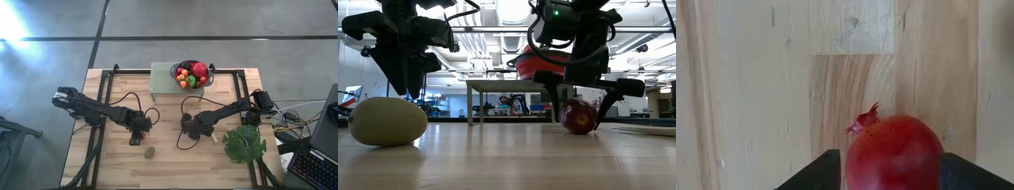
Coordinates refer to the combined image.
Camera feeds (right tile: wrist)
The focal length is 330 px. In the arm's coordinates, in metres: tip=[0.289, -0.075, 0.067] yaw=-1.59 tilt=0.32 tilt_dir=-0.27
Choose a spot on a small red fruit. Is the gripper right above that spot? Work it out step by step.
Small red fruit: at (893, 168)
Where the gripper would land: (881, 152)
Gap right in the image ~ 0.004 m
Gap up in the image ~ -0.006 m
Image right, in the arm's axes = (cos(yaw), sin(yaw)) = (cos(-1.59), sin(-1.59)) = (-0.019, -1.000)
Image up, in the arm's axes = (-sin(yaw), cos(yaw)) = (1.000, -0.019)
Move = gap right * image right + gap up * image up = 0.004 * (-0.019, -1.000) + (-0.006) * (1.000, -0.019) = (-0.006, -0.004) m
Goal = tip + move = (0.289, -0.075) + (-0.006, -0.004) = (0.283, -0.079) m
Length of the move = sqrt((-0.006)**2 + (-0.004)**2) = 0.007 m
Lined up (within 0.02 m)? 0.007 < 0.02, so yes
